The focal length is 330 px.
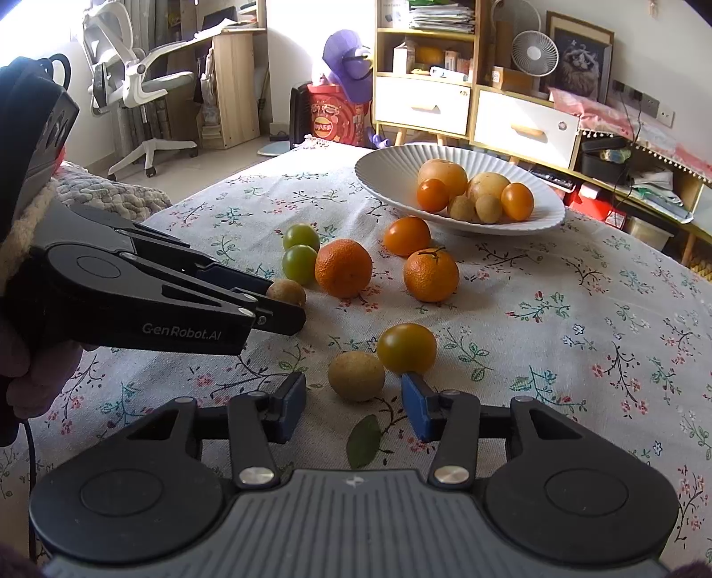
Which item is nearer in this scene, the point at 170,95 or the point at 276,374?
the point at 276,374

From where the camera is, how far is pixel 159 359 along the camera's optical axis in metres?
0.171

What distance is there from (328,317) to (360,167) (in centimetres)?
17.1

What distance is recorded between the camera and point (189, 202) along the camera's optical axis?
0.327m

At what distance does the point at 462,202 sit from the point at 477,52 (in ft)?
3.176

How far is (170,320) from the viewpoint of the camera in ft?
0.312

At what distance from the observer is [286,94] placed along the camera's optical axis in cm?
153.8

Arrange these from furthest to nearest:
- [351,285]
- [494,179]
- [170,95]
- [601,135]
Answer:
[170,95]
[601,135]
[494,179]
[351,285]

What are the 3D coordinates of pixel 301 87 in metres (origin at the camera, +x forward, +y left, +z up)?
(1.199, 0.221, 0.925)

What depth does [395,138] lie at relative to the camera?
47.73 inches

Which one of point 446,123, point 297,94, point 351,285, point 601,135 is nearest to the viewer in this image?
point 351,285

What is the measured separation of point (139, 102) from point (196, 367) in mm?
1622

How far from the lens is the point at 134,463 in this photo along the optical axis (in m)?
0.051

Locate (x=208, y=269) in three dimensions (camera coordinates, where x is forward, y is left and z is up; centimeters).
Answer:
(17.5, 8.2, 1.9)

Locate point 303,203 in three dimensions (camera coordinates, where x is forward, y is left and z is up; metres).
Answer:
(0.315, 0.049, 0.097)

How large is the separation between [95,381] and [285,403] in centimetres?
15.0

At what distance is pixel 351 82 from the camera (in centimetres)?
112.0

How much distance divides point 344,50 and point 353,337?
4.333 feet

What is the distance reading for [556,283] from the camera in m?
0.226

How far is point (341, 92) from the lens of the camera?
3.857 ft

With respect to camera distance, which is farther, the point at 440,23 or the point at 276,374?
the point at 440,23

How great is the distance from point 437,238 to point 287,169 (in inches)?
8.89

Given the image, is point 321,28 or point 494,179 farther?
point 321,28
